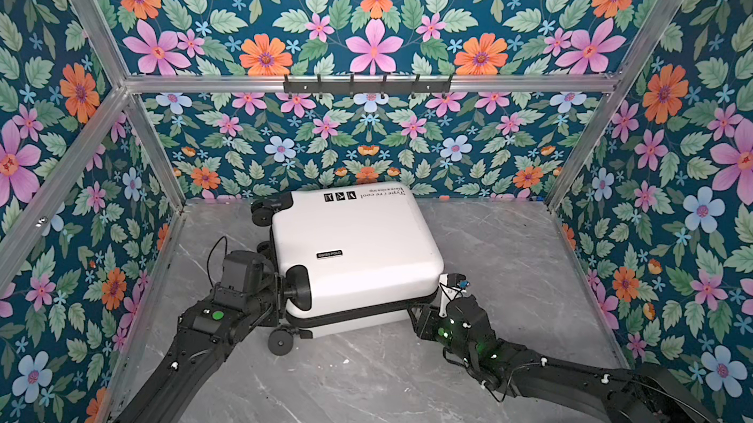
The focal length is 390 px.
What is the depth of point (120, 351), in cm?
96.6
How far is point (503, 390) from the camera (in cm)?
63.8
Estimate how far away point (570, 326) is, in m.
0.960
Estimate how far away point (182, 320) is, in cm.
55.0
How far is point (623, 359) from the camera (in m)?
0.955
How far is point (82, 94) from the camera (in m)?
0.832
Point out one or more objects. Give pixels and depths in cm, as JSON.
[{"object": "black hook rail", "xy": [318, 86], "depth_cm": 93.3}]
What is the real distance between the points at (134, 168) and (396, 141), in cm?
70.7
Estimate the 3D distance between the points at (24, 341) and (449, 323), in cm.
75.3
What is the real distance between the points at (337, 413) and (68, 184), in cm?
70.3
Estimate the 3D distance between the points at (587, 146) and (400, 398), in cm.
84.2
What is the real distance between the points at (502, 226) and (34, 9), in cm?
118.4
